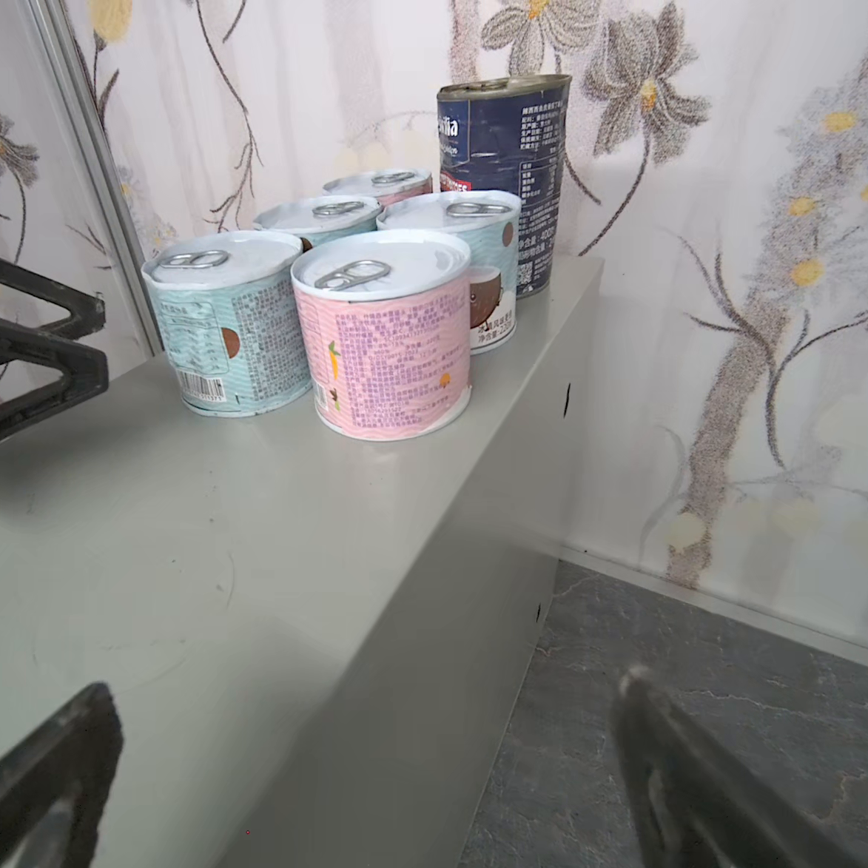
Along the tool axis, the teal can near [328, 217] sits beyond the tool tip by 24.9 centimetres.
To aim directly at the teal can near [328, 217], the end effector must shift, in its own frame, up.
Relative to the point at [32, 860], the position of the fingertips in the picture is higher.
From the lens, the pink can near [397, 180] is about 35.1 centimetres away.
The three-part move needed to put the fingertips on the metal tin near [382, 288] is 0.9 centimetres right, 4.6 centimetres up and 13.1 centimetres forward.
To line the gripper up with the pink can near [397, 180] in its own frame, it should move 2.7 centimetres right and 7.3 centimetres up.
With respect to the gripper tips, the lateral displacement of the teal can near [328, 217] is 1.7 centimetres left.
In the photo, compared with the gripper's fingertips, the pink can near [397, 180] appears higher.
